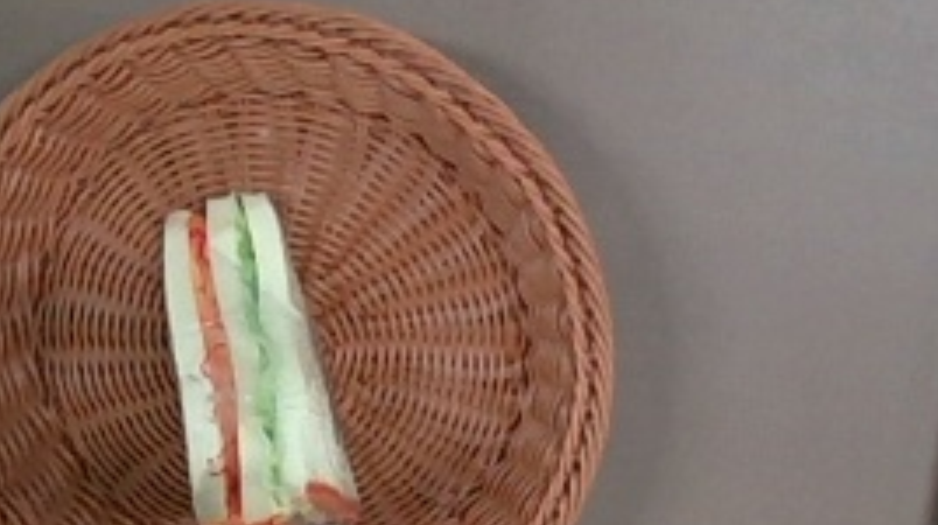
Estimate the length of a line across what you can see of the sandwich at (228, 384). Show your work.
Real size ≈ 5.4 cm
Opposite edges: (181, 398), (316, 360)
Apparent size = √((316 − 181)² + (398 − 360)²) = 140 px
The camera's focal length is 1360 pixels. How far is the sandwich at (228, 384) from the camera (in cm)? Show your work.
Depth = focal length × real size / apparent size = 1360 × 5.4 / 140 = 52.5 cm
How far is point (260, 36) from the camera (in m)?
0.535
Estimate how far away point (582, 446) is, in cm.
56.3
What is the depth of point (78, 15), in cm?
58.7
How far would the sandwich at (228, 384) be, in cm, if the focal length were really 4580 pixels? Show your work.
Depth = focal length × real size / apparent size = 4580 × 5.4 / 140 = 176.7 cm
